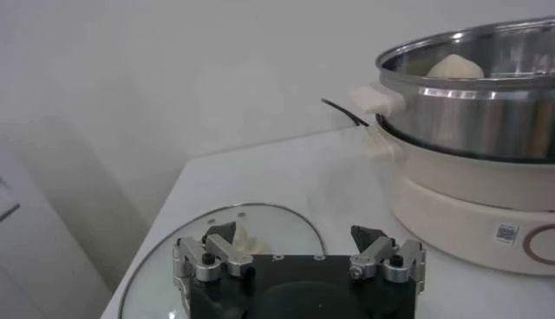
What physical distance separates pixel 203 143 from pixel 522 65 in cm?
65.0

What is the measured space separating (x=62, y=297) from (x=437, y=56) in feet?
2.98

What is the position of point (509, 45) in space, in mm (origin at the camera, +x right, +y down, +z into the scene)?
(333, -166, 409)

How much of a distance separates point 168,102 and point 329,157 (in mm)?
407

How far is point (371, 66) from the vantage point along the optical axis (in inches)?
26.05

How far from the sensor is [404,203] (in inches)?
14.55

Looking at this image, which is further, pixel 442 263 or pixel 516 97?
pixel 442 263

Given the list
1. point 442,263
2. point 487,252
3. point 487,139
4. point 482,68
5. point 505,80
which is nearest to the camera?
point 505,80

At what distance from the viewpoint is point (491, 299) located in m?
0.29

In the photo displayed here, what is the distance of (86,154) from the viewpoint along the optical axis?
2.443 feet

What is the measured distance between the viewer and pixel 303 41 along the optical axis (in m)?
0.63

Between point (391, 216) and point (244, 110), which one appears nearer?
point (391, 216)

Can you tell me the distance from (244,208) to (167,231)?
14.1 cm

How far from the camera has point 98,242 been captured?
2.927 feet

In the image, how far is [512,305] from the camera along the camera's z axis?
0.933 ft

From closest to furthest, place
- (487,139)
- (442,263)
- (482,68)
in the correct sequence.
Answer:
1. (487,139)
2. (442,263)
3. (482,68)

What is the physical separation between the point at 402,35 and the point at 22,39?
32.61 inches

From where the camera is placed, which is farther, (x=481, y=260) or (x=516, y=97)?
(x=481, y=260)

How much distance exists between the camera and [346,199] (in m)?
0.48

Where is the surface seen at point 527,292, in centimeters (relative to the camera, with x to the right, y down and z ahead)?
(25.6, 13.6, 29.1)

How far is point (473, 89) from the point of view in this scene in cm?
23.7

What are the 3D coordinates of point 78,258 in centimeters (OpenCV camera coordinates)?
(-51.0, 24.9, 71.8)

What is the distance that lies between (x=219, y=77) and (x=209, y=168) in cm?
21.6
